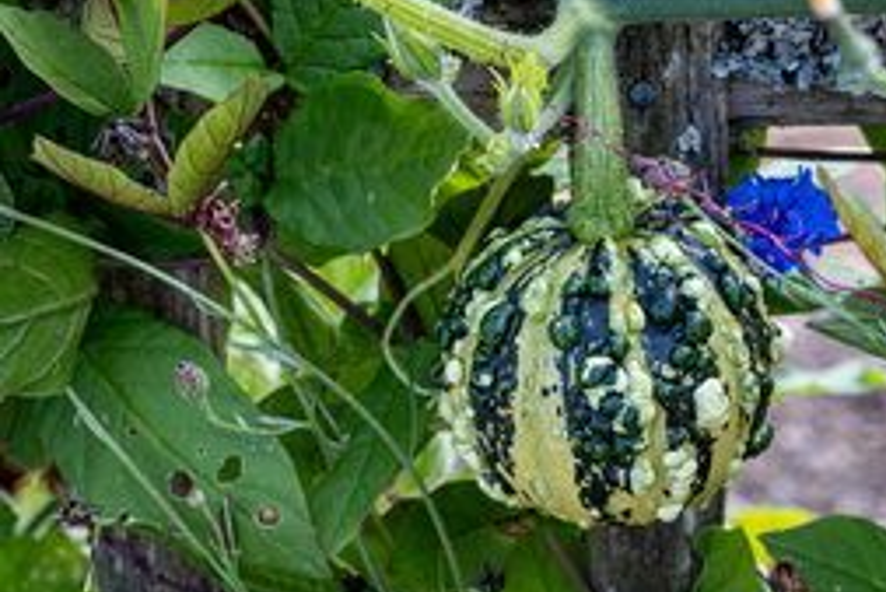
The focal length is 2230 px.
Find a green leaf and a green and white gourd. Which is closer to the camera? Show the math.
Green leaf: at (180, 450), depth ≈ 68.3 cm
Green and white gourd: at (611, 345), depth ≈ 61.7 cm
Comparison: 61.7 < 68.3
Answer: green and white gourd
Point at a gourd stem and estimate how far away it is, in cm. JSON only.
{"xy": [600, 145], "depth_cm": 62.7}
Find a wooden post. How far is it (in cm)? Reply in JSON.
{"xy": [646, 551], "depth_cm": 75.9}
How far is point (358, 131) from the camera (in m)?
0.664
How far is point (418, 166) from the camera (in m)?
0.651
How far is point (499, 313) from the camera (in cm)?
63.6
